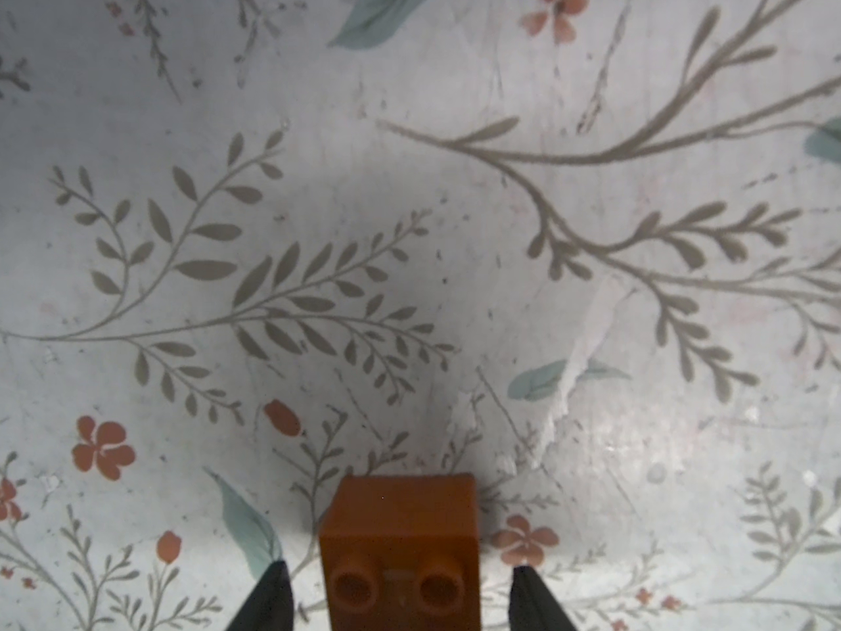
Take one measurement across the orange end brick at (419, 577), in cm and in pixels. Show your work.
True size ≈ 2.9 cm
Endpoints: (324, 580), (478, 576)
Size in the image = √((478 - 324)² + (580 - 576)²) = 154 px
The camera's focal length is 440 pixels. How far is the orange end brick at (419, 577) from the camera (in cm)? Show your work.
Distance = focal length · true size / size in the image = 440 · 2.9 / 154 = 8.3 cm
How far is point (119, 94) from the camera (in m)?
0.087
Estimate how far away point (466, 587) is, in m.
0.085
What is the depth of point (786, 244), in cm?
8.2
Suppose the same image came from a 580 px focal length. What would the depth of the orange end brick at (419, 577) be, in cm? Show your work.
Distance = focal length · true size / size in the image = 580 · 2.9 / 154 = 10.9 cm
